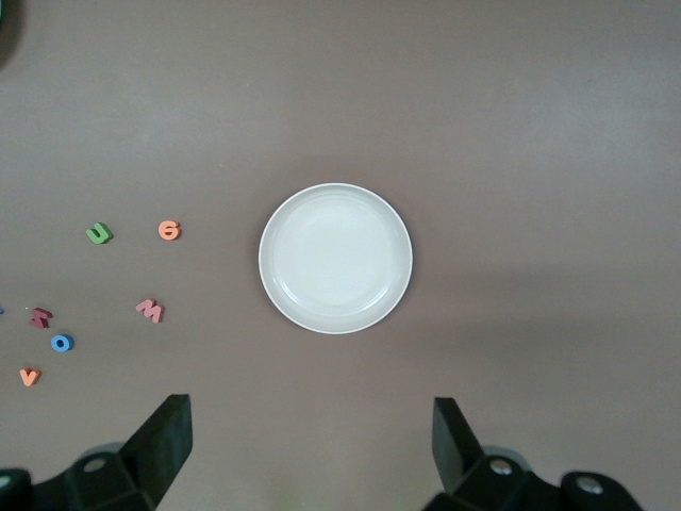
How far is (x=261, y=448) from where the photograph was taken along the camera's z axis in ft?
2.000

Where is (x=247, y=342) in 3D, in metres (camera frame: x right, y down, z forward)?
(-0.135, 0.119, 0.579)

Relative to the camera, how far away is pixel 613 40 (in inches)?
19.91

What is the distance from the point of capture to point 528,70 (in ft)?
1.679

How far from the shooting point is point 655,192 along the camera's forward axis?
54.1 centimetres

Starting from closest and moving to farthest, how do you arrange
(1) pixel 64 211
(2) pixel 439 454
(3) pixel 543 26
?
(2) pixel 439 454, (3) pixel 543 26, (1) pixel 64 211

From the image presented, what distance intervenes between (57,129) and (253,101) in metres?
0.255

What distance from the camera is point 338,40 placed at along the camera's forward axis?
1.657 ft

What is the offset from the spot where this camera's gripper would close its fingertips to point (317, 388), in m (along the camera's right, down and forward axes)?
(-0.026, 0.128, 0.427)

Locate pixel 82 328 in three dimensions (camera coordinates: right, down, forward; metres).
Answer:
(-0.367, 0.100, 0.574)

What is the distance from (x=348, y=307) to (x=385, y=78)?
0.299 meters

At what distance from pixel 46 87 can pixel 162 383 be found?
1.375 ft

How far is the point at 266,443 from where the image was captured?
60.8 cm

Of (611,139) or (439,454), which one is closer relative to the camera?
(439,454)

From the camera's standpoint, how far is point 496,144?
52.9 centimetres

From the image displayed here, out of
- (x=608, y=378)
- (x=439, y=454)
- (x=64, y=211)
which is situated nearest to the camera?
(x=439, y=454)

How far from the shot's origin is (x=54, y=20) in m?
0.500

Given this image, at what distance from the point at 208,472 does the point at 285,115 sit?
1.739ft

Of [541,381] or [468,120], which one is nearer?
[468,120]

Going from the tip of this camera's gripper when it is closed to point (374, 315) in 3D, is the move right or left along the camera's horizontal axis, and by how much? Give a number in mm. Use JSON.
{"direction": "right", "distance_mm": 52}

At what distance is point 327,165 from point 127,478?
0.464 metres

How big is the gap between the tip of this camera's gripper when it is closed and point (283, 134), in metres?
0.427

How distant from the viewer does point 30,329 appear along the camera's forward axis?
574mm

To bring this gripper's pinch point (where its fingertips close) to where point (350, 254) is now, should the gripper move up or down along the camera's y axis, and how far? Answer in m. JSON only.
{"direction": "up", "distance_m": 0.063}

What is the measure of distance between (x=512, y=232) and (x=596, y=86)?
20.8cm

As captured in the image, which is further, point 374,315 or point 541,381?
point 541,381

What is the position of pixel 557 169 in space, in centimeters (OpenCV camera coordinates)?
(28.0, -11.4, 53.5)
